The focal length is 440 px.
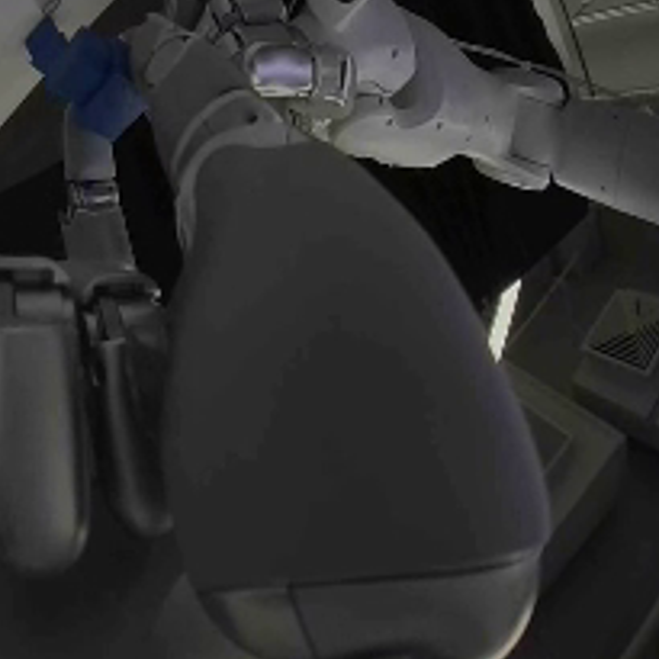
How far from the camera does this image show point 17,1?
127 millimetres

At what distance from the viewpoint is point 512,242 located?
161.9cm

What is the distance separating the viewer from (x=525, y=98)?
1.545 feet

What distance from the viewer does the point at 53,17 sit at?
6.48 inches

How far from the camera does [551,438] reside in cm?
264.3

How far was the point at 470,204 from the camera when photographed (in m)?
1.58

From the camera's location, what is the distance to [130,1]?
0.24 m

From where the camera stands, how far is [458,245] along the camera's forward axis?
162.2cm

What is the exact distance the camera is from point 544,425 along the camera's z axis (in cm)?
269.8
